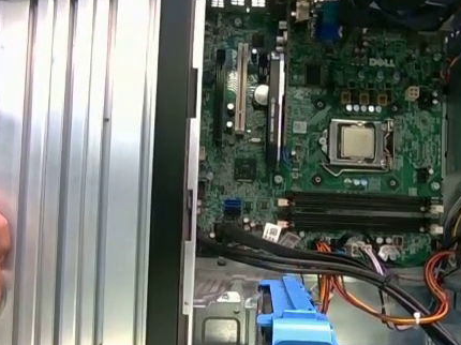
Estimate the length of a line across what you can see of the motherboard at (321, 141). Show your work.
Actual span ≈ 22.2 cm
Edges: (317, 238), (328, 0)
Span in pixels = √((328 - 317)² + (238 - 0)²) = 238 px
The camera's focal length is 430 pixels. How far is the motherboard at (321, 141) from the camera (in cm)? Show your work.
Distance = focal length × actual span / span in pixels = 430 × 22.2 / 238 = 40.1 cm
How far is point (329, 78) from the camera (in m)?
0.418
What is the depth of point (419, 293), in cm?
41.2
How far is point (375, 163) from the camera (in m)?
0.413
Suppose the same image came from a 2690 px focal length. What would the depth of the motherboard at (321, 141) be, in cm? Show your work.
Distance = focal length × actual span / span in pixels = 2690 × 22.2 / 238 = 250.9 cm
